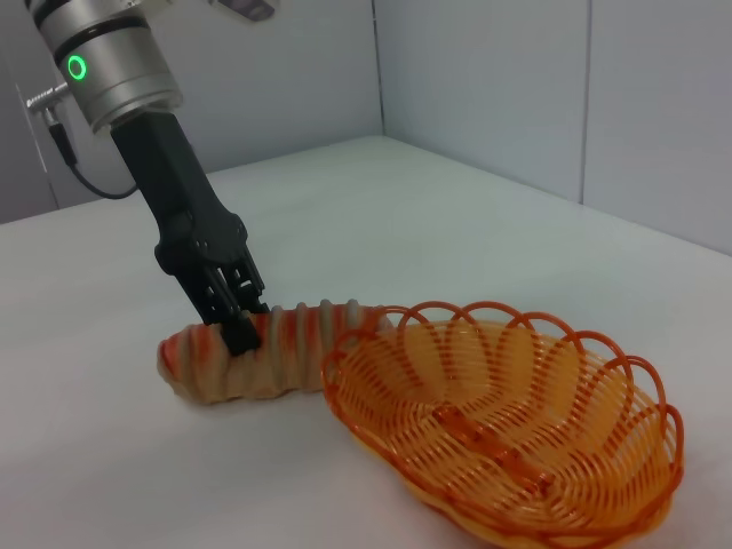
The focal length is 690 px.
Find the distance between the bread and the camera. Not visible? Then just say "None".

~43.2 cm

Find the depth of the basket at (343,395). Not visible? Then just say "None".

~38.7 cm

